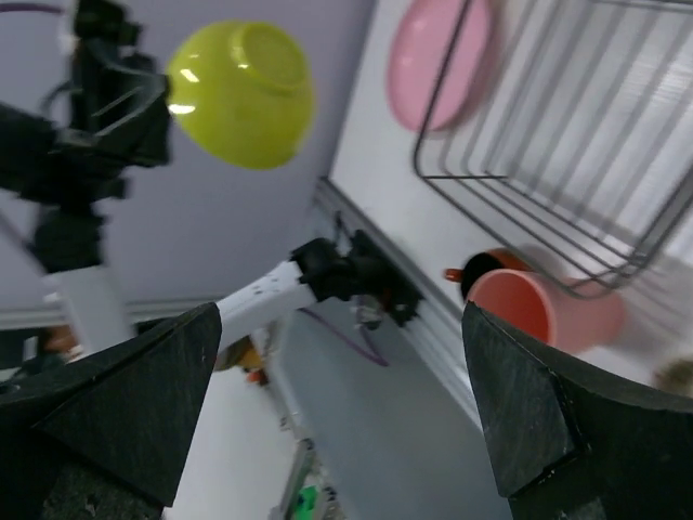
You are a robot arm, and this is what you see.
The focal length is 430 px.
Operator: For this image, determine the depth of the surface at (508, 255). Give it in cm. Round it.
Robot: Around 46 centimetres.
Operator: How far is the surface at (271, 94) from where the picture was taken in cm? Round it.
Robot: Close to 29 centimetres.
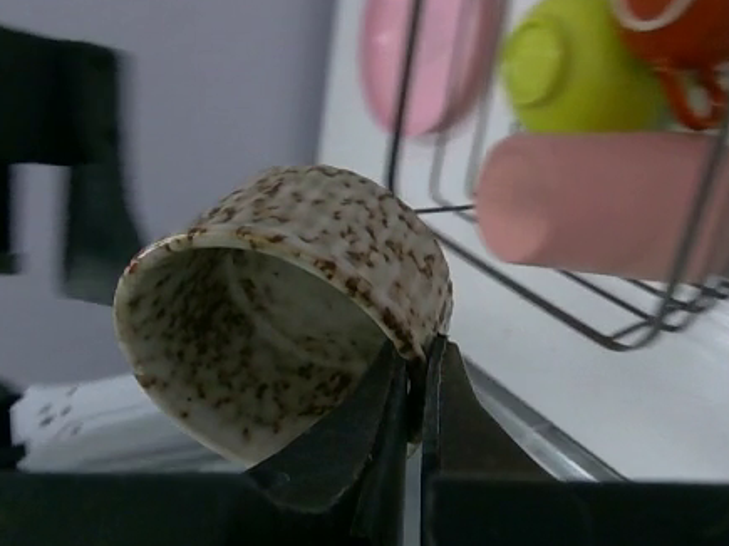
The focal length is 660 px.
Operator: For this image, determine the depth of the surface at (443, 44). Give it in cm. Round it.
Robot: Around 60 centimetres.
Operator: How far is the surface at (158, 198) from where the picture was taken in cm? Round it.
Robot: Close to 82 centimetres.
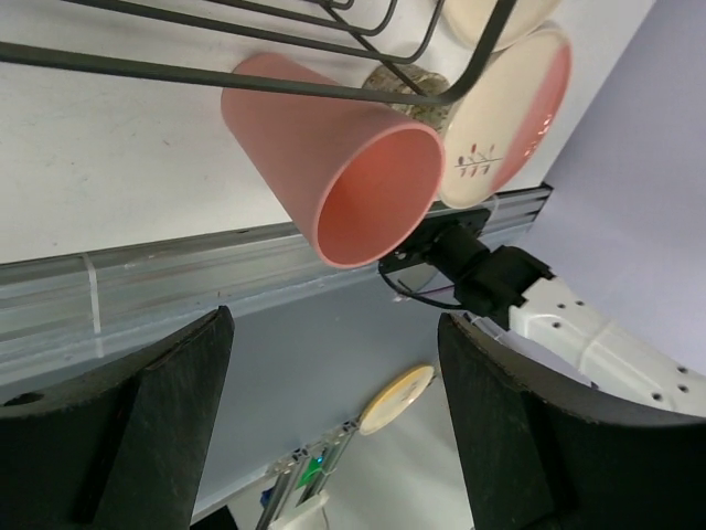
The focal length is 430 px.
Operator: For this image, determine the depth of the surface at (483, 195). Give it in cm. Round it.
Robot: Around 56 centimetres.
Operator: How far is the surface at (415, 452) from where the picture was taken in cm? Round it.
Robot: Close to 112 centimetres.
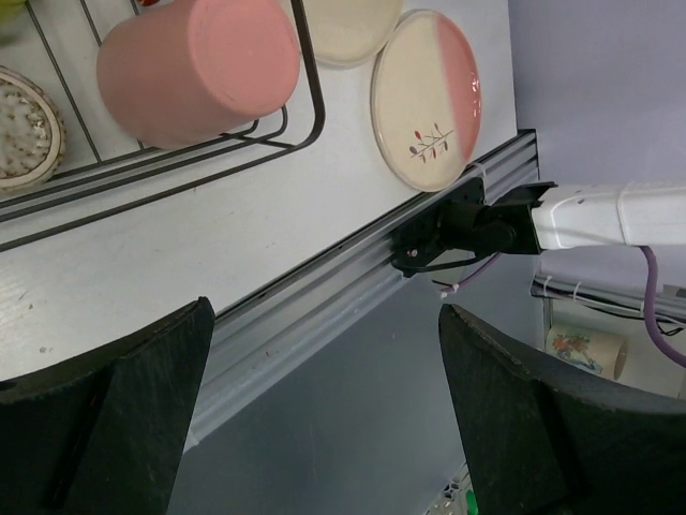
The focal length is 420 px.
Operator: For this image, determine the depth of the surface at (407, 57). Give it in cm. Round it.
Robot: Around 48 centimetres.
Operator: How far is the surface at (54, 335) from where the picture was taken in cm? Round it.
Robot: Close to 30 centimetres.
